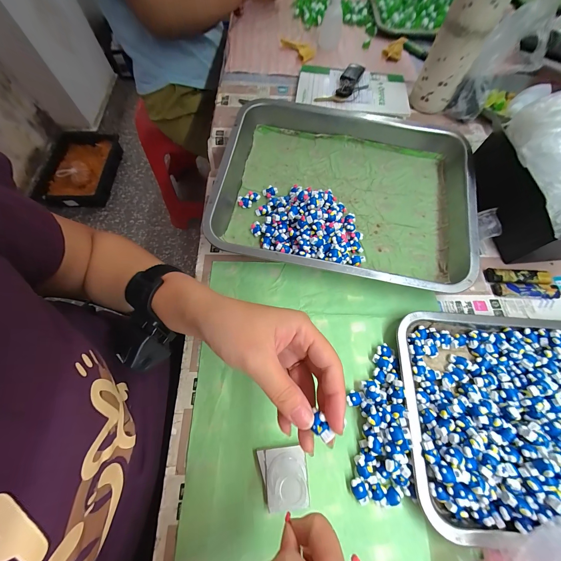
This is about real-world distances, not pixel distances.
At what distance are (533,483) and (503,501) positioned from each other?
0.103ft

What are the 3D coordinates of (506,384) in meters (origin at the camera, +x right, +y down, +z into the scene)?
(0.249, 0.115, 0.267)

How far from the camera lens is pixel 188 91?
2.617ft

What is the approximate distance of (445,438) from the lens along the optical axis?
24.3 cm

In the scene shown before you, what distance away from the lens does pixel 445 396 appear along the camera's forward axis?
0.877 feet

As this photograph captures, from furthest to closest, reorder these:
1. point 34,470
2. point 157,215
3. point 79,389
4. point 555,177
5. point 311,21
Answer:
point 157,215 > point 311,21 > point 555,177 > point 79,389 > point 34,470

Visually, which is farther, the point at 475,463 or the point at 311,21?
the point at 311,21

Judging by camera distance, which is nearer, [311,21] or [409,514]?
[409,514]

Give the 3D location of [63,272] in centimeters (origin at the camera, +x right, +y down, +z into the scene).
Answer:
(-21.2, -0.8, 23.6)

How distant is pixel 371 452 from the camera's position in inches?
9.51

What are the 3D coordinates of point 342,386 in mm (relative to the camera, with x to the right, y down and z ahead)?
(43, 73, 167)

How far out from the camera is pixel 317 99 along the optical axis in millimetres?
424

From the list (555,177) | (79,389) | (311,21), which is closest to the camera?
(79,389)

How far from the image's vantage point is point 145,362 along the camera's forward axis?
217 mm

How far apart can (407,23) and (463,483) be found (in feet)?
2.596

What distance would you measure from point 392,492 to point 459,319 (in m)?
0.201

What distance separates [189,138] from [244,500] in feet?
3.294

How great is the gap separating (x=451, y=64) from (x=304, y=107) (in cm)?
22.4

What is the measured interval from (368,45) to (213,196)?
0.514 meters

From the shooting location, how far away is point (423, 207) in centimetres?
37.0

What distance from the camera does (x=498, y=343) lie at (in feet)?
0.951

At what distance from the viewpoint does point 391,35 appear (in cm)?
53.1

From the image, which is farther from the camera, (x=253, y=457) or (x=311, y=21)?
(x=311, y=21)
